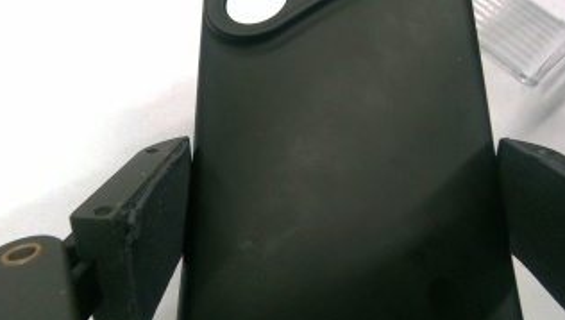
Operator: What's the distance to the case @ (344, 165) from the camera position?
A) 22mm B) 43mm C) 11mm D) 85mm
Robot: D
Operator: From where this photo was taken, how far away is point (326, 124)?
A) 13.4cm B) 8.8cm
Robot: B
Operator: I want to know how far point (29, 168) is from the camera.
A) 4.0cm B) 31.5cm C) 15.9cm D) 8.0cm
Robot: C
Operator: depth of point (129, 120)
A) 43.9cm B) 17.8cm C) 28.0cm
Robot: B
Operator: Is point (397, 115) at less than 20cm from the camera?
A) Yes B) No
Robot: A
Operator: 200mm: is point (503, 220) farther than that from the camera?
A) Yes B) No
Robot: B
